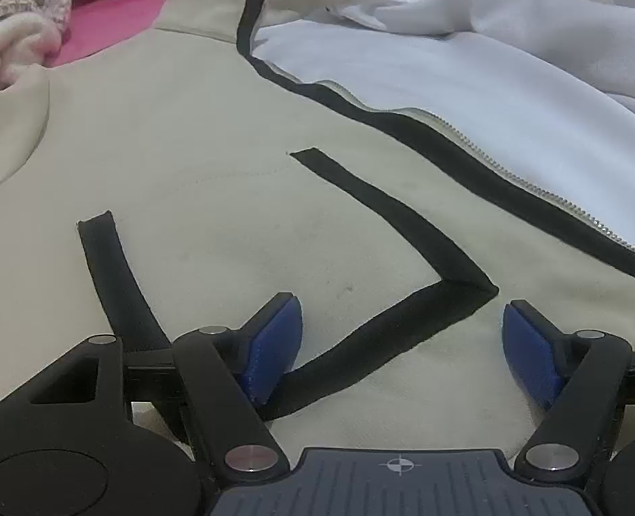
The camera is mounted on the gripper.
What's the camera depth reading for pixel (172, 3) (inches)? A rough figure will do. Answer in a sentence. -> The camera's distance to pixel (172, 3) comes out to 17 inches.
Find the depth of pixel (450, 345). Use inches. A rough figure will do. Answer in a sentence. -> The camera's distance to pixel (450, 345) comes out to 6 inches.
Compute the norm of the vector from pixel (450, 345) to pixel (100, 257). Use inches. A rough figure will do. Answer in a sentence. -> The Euclidean distance from pixel (450, 345) to pixel (100, 257) measures 5 inches.
What's the z-distance of pixel (453, 271) from the camera (inches)? A rough figure will do. Answer in a sentence. -> The z-distance from the camera to pixel (453, 271) is 7 inches.
how far is pixel (110, 468) from pixel (453, 271) in real life
Use inches. A rough figure will do. Answer in a sentence. -> As the crow flies, pixel (453, 271) to pixel (110, 468) is 5 inches.
